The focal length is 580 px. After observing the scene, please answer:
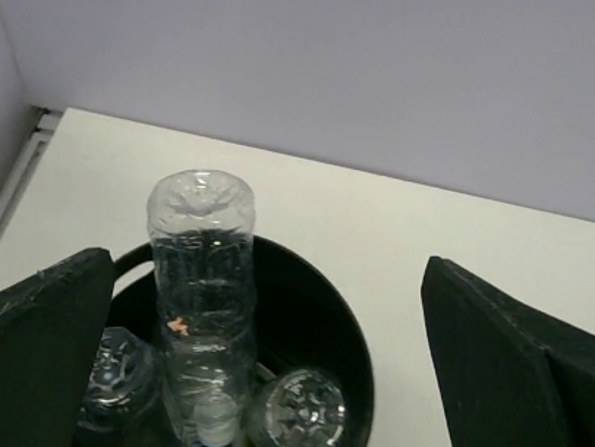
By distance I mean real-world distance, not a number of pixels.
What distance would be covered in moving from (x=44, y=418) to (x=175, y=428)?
0.989ft

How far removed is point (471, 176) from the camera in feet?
2.303

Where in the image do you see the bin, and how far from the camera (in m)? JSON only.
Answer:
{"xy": [267, 282], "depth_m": 0.436}

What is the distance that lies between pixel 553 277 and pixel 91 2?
1.969 feet

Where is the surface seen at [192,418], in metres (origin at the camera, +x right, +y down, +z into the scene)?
(-0.080, 0.148, 0.441)

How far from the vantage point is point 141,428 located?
0.348 m

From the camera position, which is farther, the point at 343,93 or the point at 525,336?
the point at 343,93

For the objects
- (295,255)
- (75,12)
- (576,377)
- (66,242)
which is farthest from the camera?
(66,242)

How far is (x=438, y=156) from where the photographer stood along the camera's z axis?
2.228 ft

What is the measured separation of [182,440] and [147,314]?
0.096 metres

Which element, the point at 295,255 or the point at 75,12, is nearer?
the point at 295,255

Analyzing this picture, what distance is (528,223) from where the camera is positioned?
0.722 metres

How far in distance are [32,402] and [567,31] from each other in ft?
1.755

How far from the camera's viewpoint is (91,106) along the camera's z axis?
70.1cm

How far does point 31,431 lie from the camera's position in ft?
0.351

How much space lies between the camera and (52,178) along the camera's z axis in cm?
66.6

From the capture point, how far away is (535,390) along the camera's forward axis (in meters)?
0.083

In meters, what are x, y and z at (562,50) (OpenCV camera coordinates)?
(0.244, -0.160, 0.525)
